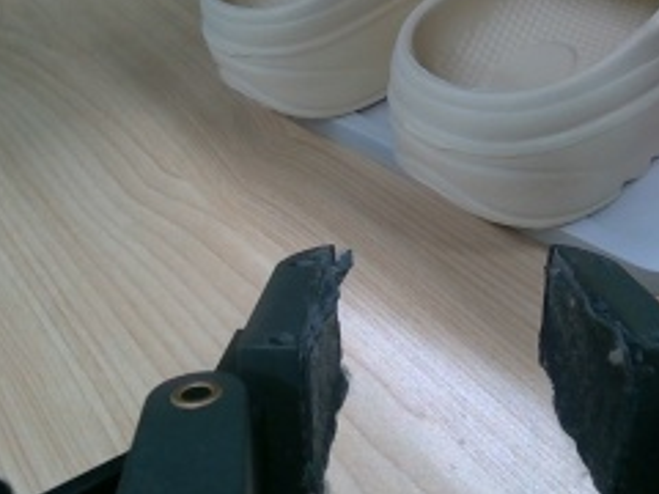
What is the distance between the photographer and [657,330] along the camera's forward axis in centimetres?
7.1

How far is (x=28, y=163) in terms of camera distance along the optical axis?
1.007 feet

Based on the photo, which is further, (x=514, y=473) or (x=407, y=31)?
(x=407, y=31)

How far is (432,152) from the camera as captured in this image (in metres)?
0.19

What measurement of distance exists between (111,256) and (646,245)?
204 mm

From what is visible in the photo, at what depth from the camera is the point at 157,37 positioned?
13.95 inches

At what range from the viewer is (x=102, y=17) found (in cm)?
38.3

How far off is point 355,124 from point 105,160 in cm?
12.4

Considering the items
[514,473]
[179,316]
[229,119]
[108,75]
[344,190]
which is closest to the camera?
[514,473]

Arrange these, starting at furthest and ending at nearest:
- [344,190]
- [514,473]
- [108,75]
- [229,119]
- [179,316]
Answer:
[108,75] → [229,119] → [344,190] → [179,316] → [514,473]

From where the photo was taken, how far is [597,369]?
3.10 inches

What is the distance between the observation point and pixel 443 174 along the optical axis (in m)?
0.19

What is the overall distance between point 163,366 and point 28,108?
197 mm

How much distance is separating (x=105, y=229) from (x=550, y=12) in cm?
20.0

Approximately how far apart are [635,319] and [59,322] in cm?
22.0

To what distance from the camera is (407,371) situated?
0.19 metres

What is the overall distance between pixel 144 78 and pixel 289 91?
123 mm

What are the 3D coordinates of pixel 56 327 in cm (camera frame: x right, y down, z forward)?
(-10.3, 3.1, 23.8)

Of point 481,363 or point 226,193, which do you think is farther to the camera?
point 226,193

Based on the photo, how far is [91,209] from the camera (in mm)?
276

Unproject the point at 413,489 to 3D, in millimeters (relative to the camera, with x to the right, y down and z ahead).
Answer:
(24, 70, 168)

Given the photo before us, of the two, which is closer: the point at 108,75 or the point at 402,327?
the point at 402,327

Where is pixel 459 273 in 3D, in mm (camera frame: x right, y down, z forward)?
(47, 9, 209)
